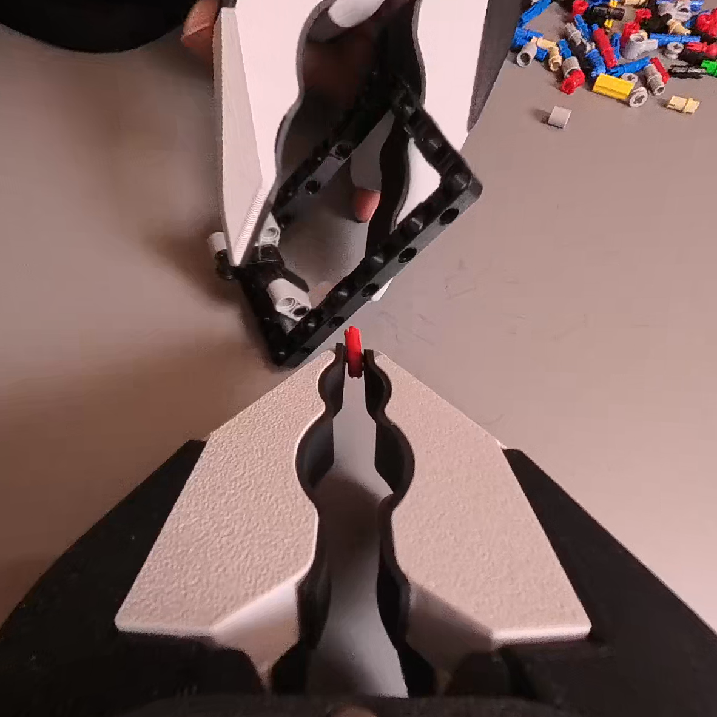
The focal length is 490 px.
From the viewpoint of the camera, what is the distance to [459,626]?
6.3 centimetres

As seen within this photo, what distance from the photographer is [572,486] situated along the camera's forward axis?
6.18 inches

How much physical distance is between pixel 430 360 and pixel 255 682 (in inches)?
5.37

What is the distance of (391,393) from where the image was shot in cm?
11.1

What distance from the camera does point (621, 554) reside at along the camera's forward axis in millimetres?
71

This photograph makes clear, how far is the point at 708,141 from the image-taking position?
0.229 meters

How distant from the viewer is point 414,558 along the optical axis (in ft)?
0.231

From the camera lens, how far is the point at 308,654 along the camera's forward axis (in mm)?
135

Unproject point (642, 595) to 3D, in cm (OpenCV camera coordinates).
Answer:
(4.0, 3.4, 6.5)

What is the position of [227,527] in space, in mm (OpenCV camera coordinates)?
(-21, 28, 76)

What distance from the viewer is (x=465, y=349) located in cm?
18.2

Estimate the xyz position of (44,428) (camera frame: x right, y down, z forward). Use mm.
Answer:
(-110, 27, 171)

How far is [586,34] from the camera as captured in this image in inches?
10.21

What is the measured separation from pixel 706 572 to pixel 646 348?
7.8cm
